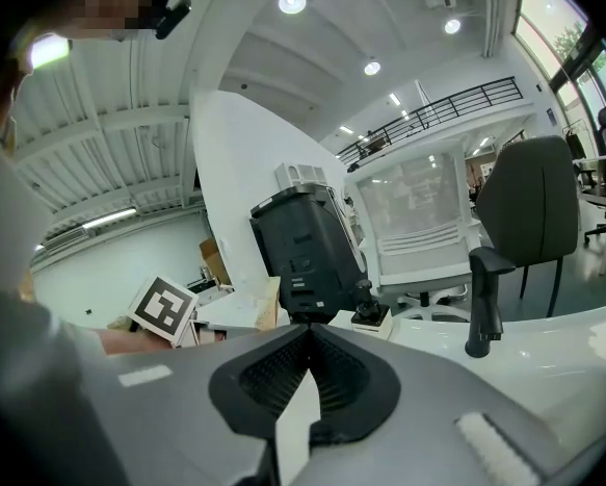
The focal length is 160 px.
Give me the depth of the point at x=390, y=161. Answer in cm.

43.1 centimeters

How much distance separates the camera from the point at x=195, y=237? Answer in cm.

359.3 centimeters

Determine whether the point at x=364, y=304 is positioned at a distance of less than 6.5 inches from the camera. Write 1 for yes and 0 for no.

0

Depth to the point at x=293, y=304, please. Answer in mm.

1105 millimeters

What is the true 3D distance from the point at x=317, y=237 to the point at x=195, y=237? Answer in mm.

3880 millimeters

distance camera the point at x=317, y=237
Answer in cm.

92.8 centimeters

